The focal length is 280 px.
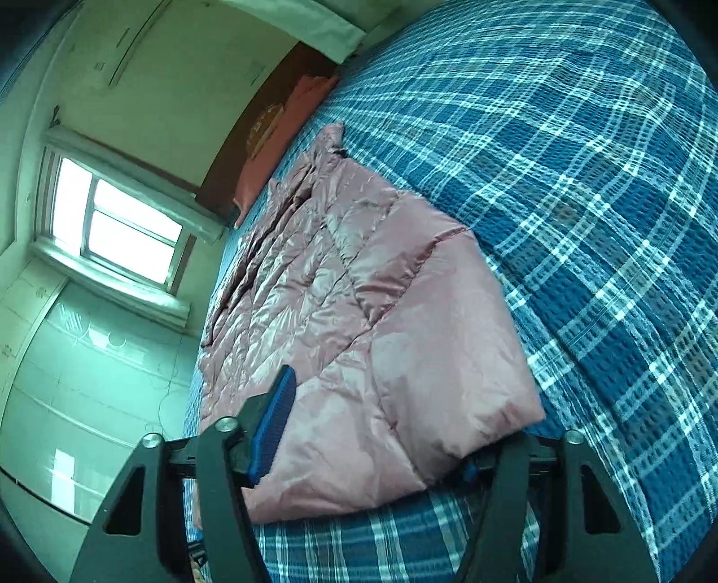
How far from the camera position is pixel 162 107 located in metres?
1.222

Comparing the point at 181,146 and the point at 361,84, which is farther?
the point at 181,146

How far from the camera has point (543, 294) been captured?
0.346 ft

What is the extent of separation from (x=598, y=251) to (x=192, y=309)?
2.786 meters

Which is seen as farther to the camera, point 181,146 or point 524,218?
point 181,146

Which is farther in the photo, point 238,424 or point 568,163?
point 568,163

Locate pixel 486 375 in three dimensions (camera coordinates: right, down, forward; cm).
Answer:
(3.9, 2.3, 7.9)

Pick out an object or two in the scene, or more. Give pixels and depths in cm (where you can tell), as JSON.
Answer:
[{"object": "window", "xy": [117, 228]}, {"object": "jacket", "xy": [381, 323]}, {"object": "plaid cover", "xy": [584, 202], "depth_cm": 9.7}]

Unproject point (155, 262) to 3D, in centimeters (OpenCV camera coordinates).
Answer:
(-196.0, -38.6, 207.4)

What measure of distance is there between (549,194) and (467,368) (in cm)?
10.6

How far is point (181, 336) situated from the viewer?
93.02 inches

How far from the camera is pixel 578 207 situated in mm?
99

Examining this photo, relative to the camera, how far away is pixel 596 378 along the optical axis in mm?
74

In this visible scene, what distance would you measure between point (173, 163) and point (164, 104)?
0.499 meters

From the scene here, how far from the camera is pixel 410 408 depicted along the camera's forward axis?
0.326 ft

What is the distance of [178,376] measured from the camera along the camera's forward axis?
2.034 meters

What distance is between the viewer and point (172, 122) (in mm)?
1327

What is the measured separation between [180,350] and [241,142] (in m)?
1.947
